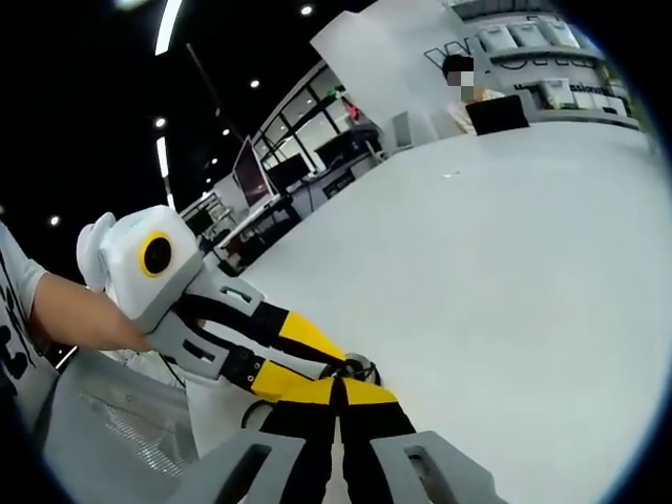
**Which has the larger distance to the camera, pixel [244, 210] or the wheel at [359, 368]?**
pixel [244, 210]

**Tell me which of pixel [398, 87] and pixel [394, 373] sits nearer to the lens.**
pixel [394, 373]

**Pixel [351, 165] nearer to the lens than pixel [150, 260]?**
nope

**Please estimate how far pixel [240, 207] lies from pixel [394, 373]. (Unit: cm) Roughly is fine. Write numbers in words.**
five hundred twenty-two centimetres

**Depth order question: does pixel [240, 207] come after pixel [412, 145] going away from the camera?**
yep

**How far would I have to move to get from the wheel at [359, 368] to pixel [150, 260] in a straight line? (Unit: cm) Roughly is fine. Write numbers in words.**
fifteen centimetres

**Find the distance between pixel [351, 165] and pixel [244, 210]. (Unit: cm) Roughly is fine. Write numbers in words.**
three hundred thirty-three centimetres

